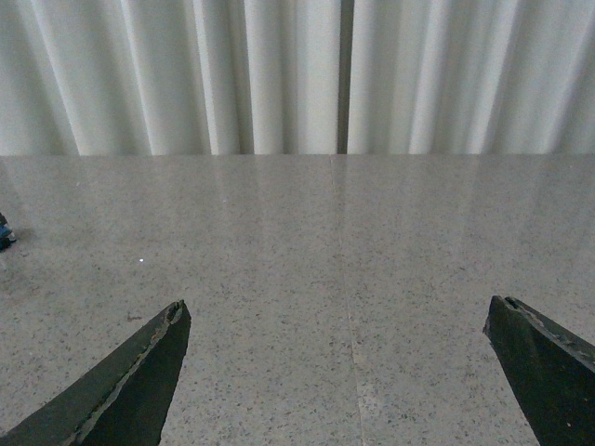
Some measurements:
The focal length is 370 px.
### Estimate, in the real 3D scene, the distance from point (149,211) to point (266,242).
Approximately 0.184 m

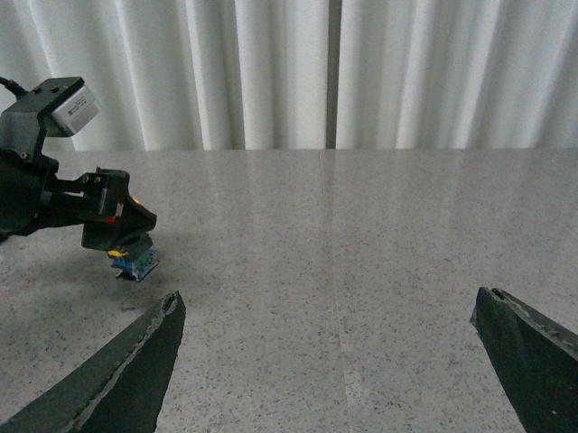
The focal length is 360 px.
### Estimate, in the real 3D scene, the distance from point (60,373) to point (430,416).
Approximately 0.265 m

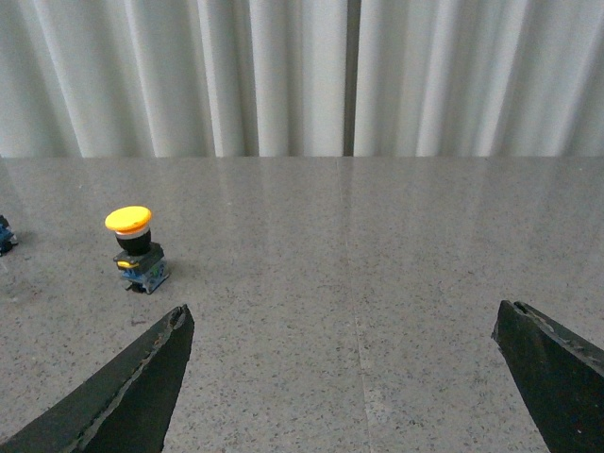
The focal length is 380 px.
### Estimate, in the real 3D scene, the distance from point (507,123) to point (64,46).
Approximately 0.789 m

